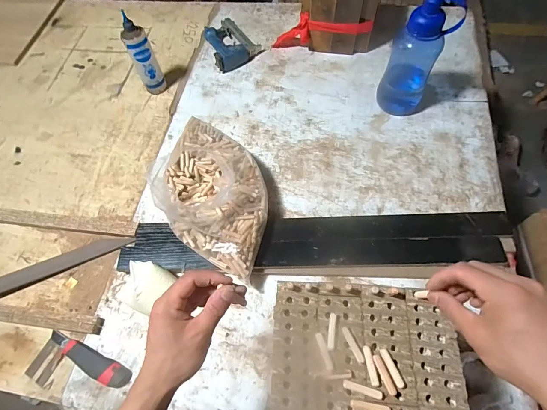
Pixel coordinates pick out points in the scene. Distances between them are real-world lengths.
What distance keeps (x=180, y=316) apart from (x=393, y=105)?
0.725m

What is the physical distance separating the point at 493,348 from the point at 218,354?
0.456 metres

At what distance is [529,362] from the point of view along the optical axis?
266mm

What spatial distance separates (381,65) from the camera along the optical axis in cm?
90.7

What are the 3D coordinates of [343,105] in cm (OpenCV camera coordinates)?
(18.2, -26.3, 86.4)

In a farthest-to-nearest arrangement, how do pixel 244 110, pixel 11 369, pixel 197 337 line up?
pixel 244 110
pixel 11 369
pixel 197 337

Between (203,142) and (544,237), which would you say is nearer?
(203,142)

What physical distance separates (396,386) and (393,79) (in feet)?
2.199

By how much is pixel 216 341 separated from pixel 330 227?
0.318 metres

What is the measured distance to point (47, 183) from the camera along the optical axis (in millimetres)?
801

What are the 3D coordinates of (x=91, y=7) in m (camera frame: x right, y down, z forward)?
(-0.621, -0.674, 1.088)

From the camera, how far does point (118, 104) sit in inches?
35.83

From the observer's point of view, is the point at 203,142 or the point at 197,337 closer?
the point at 197,337

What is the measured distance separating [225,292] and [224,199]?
0.319m

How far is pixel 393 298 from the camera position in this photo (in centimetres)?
38.4

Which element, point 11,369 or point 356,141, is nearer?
point 11,369

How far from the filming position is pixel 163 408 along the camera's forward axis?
327 millimetres

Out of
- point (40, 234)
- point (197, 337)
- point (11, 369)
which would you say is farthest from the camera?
point (40, 234)

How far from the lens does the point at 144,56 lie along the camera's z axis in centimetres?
81.3

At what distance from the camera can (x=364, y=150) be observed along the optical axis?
0.798 m

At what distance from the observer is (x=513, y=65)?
1.981 meters

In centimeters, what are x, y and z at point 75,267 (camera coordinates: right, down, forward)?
(-43.6, 13.8, 69.4)

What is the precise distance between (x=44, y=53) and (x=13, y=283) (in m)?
0.738
